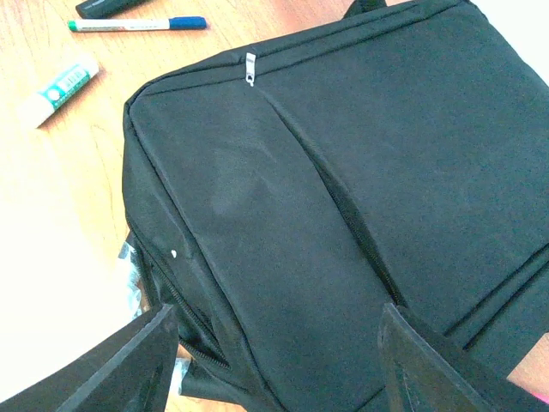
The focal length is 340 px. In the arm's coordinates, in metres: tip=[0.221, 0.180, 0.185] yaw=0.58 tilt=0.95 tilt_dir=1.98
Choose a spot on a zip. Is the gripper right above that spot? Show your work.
Zip: at (195, 352)
Spot straight below the gripper: (230, 353)
Error right in the picture ≈ -0.021 m
Error up in the picture ≈ 0.001 m
Picture right, in the arm's axes = (cos(yaw), sin(yaw)) = (cos(0.58), sin(0.58)) = (0.836, 0.548)
Picture up, in the arm's axes = (-sin(yaw), cos(yaw)) = (-0.548, 0.836)
Move = error right × picture right + error up × picture up = -0.021 × (0.836, 0.548) + 0.001 × (-0.548, 0.836) = (-0.018, -0.011) m
New position = tip + move = (0.221, 0.180) + (-0.018, -0.011) = (0.203, 0.169) m
Length of the move = √((-0.018)² + (-0.011)²) = 0.021 m
Lined up (within 0.02 m)? 0.021 ≥ 0.02, so no
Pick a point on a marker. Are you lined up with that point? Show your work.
Marker: at (177, 23)
Spot straight below the gripper: (230, 353)
Error right in the picture ≈ -0.081 m
Error up in the picture ≈ 0.336 m
Picture right, in the arm's axes = (cos(yaw), sin(yaw)) = (cos(0.58), sin(0.58)) = (0.836, 0.548)
Picture up, in the arm's axes = (-sin(yaw), cos(yaw)) = (-0.548, 0.836)
Move = error right × picture right + error up × picture up = -0.081 × (0.836, 0.548) + 0.336 × (-0.548, 0.836) = (-0.252, 0.237) m
New position = tip + move = (0.221, 0.180) + (-0.252, 0.237) = (-0.031, 0.417) m
Length of the move = √((-0.252)² + 0.237²) = 0.346 m
Lined up (within 0.02 m)? 0.346 ≥ 0.02, so no
